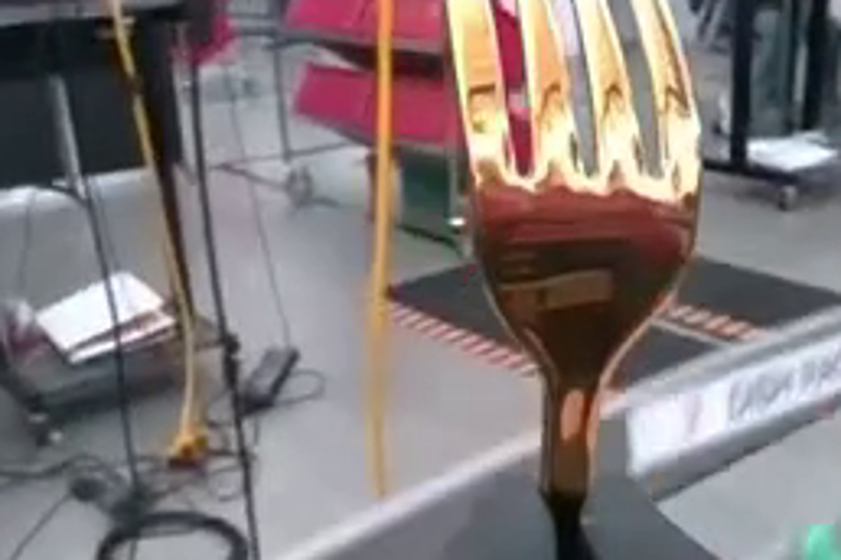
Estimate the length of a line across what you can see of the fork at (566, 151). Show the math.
Physical span ≈ 2.0 cm
Edge pixels: (468, 163), (698, 135)
Span in the image = √((698 − 468)² + (163 − 135)²) = 232 px
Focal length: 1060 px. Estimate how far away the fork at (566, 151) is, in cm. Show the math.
Distance = focal length × physical span / span in the image = 1060 × 2.0 / 232 = 9.1 cm
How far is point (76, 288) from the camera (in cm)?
286.7
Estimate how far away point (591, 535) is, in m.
0.086
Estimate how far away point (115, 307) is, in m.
2.680
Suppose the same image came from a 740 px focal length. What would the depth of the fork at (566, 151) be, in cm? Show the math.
Distance = focal length × physical span / span in the image = 740 × 2.0 / 232 = 6.4 cm
